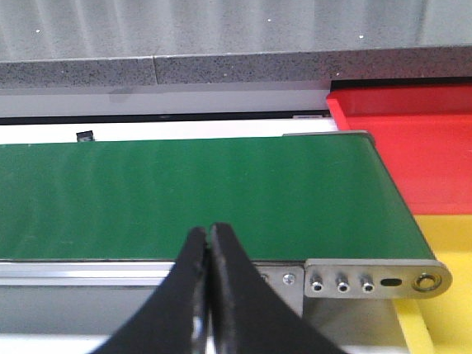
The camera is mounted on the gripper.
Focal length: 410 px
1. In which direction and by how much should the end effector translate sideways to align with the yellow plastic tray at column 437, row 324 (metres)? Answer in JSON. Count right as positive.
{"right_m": 0.148}
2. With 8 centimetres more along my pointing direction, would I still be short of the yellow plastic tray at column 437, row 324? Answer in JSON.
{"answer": true}
